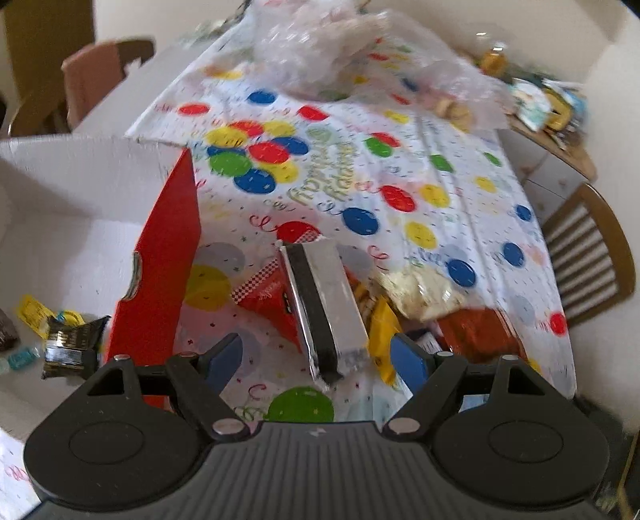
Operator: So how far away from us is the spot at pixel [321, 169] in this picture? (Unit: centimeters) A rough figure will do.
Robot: That's 35 centimeters.
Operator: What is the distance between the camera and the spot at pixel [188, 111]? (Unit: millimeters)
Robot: It's about 366 millimeters away.
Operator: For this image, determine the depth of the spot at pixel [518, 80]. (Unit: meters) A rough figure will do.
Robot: 0.62 meters or so.
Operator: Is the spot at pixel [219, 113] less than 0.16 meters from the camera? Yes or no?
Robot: no
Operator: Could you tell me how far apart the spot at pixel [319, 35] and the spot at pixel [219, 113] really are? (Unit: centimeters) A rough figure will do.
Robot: approx 19 centimeters
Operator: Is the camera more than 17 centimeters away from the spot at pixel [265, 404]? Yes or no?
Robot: yes
